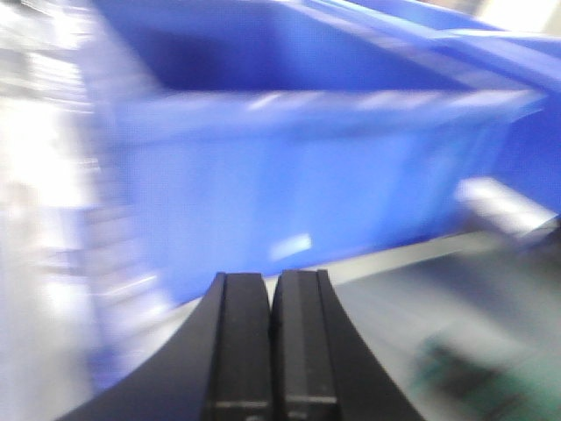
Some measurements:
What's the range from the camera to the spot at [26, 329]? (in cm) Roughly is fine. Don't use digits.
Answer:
Twenty-eight centimetres
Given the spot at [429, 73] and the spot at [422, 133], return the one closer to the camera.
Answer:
The spot at [422, 133]
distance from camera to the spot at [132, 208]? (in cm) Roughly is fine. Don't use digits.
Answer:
Twenty-seven centimetres
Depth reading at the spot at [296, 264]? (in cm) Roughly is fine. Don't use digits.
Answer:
Thirty-six centimetres
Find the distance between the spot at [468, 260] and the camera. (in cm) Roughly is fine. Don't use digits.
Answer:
Forty-two centimetres
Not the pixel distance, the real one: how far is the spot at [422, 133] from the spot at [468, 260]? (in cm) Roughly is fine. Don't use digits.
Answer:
Fourteen centimetres
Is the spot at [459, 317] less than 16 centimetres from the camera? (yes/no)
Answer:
No
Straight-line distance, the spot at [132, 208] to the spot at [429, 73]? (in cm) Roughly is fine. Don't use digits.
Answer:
Thirty-eight centimetres
